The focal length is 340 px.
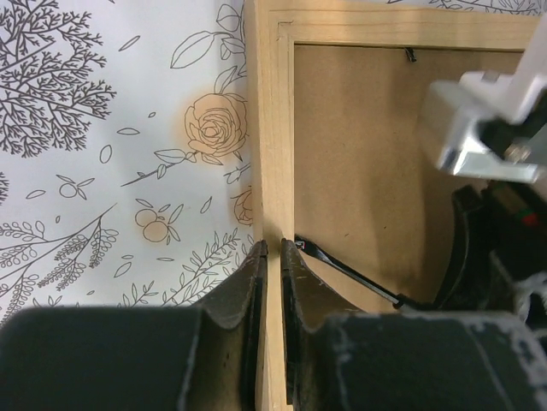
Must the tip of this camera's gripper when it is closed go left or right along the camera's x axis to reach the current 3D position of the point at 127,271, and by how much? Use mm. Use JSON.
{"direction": "left", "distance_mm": 64}

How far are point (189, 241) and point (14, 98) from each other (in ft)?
0.270

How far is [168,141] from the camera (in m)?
0.136

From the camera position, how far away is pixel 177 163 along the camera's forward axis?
14.0 cm

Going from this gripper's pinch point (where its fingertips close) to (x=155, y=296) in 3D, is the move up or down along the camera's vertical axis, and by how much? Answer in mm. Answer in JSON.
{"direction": "down", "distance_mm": 22}

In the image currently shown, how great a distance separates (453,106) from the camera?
4.41 inches

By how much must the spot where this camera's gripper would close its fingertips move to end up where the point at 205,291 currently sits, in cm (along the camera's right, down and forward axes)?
(-3.3, 2.1, 1.3)

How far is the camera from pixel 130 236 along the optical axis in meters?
0.142

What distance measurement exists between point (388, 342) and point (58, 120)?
13.4cm

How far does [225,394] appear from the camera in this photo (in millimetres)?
48

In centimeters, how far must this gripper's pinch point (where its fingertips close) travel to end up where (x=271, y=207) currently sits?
1.9

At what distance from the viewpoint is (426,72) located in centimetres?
16.6

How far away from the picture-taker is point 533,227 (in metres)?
0.132

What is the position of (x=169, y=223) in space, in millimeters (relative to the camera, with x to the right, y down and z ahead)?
(-48, 7, 146)

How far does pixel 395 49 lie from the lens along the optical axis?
157mm

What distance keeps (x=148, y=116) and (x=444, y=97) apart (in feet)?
0.366

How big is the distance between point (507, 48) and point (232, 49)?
13.9 centimetres

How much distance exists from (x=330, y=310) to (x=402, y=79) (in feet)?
0.431

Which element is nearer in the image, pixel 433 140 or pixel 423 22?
pixel 433 140

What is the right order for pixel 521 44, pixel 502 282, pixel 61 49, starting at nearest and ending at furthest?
pixel 61 49
pixel 502 282
pixel 521 44

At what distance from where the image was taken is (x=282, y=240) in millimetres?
145

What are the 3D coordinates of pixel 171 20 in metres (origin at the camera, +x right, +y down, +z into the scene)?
(-0.040, -0.069, 0.124)

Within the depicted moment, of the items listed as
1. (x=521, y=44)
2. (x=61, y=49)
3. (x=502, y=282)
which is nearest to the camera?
(x=61, y=49)

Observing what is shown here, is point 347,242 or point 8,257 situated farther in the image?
point 347,242

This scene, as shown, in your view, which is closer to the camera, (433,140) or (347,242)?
(433,140)

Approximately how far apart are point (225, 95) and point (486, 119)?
0.096 metres

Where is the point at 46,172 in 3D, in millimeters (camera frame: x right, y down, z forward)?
(-87, -13, 124)
